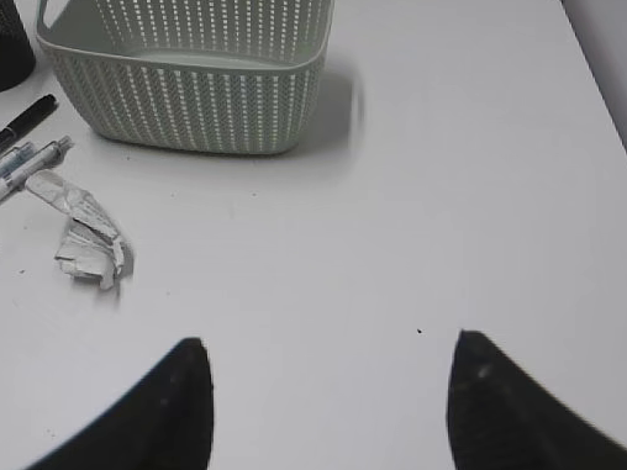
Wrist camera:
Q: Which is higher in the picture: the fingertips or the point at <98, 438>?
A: the fingertips
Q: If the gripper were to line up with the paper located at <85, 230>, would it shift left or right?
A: left
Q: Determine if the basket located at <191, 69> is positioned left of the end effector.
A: yes
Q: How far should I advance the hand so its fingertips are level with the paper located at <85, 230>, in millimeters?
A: about 292 millimeters
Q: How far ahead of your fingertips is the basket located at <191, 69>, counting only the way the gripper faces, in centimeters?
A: about 32.2 centimeters
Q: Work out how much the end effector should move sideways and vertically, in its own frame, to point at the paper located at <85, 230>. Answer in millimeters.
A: left: 165 millimeters and down: 84 millimeters
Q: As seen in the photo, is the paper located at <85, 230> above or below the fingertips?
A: above
